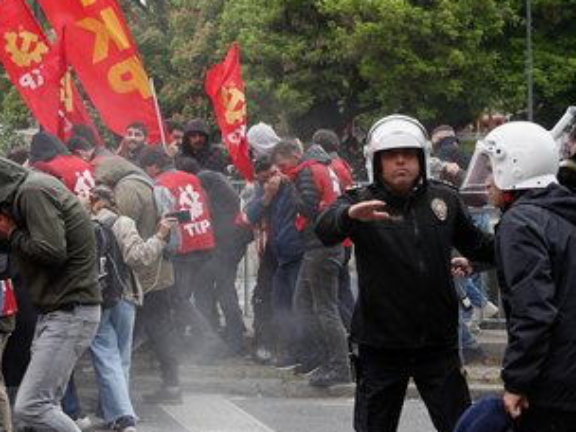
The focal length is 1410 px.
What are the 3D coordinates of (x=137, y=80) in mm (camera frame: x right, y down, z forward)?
(-1200, -1079, 11214)

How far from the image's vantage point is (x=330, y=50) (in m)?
45.3

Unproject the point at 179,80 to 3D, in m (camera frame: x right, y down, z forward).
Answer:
(-3.80, -4.73, 49.16)

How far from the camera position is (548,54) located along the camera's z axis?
46.0 metres

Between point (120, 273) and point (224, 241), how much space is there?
3344 mm

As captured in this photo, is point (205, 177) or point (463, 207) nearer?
point (463, 207)

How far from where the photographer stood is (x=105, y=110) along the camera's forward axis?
37.1 feet

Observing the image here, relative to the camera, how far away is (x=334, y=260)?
34.1ft

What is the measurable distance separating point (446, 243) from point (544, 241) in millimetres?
992

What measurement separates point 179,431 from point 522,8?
39.5 metres

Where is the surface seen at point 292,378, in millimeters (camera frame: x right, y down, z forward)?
(37, 1259, 10930)

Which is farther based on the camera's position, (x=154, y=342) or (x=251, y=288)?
(x=251, y=288)

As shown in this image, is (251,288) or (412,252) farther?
(251,288)

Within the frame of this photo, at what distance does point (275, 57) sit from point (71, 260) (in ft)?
128

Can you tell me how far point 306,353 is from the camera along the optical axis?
1097cm

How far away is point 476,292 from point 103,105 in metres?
3.44

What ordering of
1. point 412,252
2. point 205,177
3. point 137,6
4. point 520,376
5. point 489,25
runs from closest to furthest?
point 520,376 → point 412,252 → point 205,177 → point 489,25 → point 137,6

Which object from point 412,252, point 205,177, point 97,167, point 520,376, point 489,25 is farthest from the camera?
point 489,25

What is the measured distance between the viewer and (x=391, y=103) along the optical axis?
4433 centimetres

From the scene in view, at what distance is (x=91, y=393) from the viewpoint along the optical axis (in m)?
10.4

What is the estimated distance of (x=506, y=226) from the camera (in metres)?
4.97

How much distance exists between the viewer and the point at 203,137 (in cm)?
1258

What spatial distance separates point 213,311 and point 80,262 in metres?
5.36
